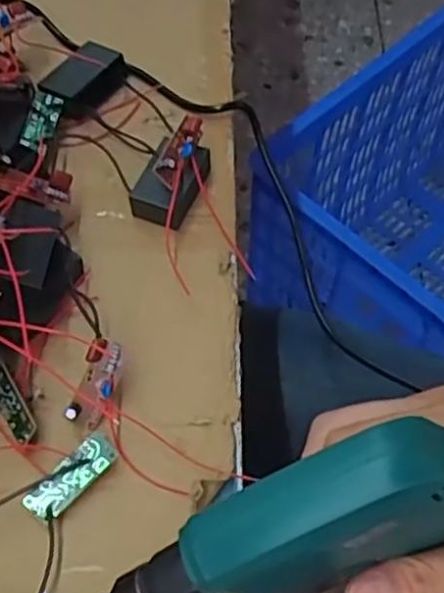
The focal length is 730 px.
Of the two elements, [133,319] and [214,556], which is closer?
[214,556]

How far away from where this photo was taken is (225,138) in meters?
0.44

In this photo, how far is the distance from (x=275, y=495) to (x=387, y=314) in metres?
0.69

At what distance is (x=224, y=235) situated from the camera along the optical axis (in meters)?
0.41

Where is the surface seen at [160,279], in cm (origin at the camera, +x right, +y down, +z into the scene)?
(-3.4, -0.9, 40.1)

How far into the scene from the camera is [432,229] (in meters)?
1.34

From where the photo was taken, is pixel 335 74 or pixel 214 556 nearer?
pixel 214 556

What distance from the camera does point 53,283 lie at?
371 millimetres

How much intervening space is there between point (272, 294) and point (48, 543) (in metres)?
0.82

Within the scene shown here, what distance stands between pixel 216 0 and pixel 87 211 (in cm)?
19.4

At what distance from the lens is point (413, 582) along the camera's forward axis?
25.1cm

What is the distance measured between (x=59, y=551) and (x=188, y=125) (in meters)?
0.23

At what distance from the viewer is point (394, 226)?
133.3 cm

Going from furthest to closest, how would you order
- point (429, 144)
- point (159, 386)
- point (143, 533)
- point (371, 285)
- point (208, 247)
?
point (429, 144)
point (371, 285)
point (208, 247)
point (159, 386)
point (143, 533)

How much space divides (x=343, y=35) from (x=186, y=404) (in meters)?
1.39

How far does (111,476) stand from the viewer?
1.109 ft

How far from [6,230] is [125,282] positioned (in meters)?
0.08

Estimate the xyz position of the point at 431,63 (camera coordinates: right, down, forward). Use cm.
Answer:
(31.8, -35.2, 112.6)

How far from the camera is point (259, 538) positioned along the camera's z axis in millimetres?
215

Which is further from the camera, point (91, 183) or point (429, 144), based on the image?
point (429, 144)

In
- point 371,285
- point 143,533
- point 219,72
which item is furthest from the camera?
point 371,285

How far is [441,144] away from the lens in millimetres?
1401

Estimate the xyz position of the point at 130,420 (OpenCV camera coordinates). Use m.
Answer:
(-0.043, 0.059, 0.342)
